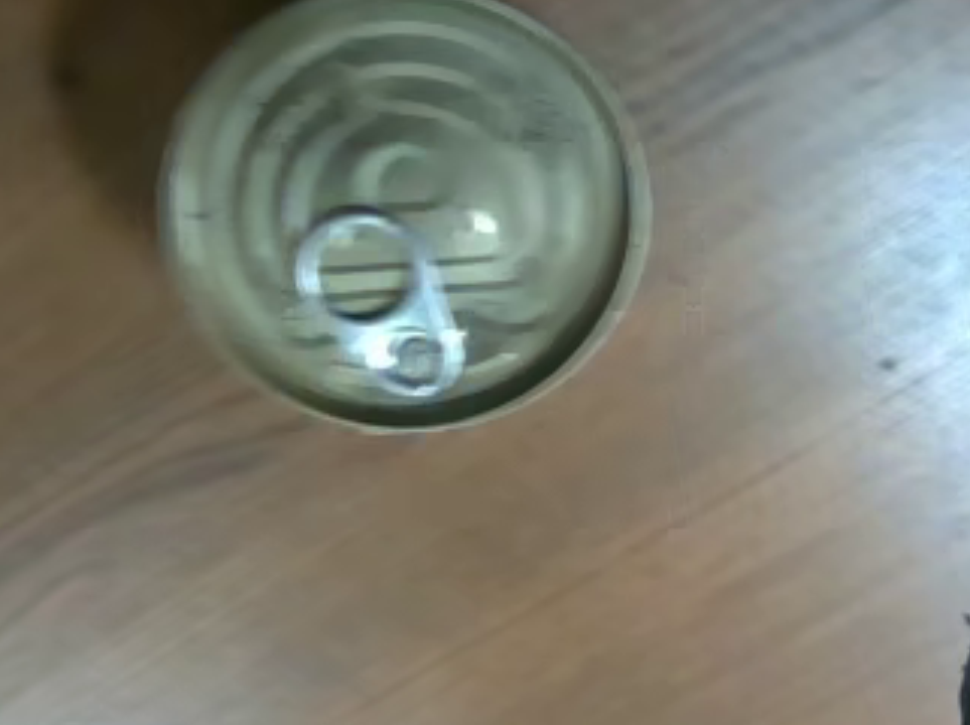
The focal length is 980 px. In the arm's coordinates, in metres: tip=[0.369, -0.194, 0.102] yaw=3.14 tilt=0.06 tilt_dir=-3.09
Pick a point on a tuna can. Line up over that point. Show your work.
Tuna can: pixel (403, 212)
Where the gripper would land: (437, 310)
Offset right in the image ≈ -0.005 m
Offset up in the image ≈ 0.017 m
Image right, in the arm's axes = (cos(yaw), sin(yaw)) = (cos(3.14), sin(3.14)) = (-1.000, 0.002)
Image up, in the arm's axes = (-sin(yaw), cos(yaw)) = (-0.002, -1.000)
Move = offset right × image right + offset up × image up = -0.005 × (-1.000, 0.002) + 0.017 × (-0.002, -1.000) = (0.005, -0.017) m
Target = tip + move = (0.369, -0.194) + (0.005, -0.017) = (0.374, -0.211) m
Length of the move = √(0.005² + (-0.017)²) = 0.018 m
Lined up before the move (within 0.02 m)? 0.018 < 0.02, so yes
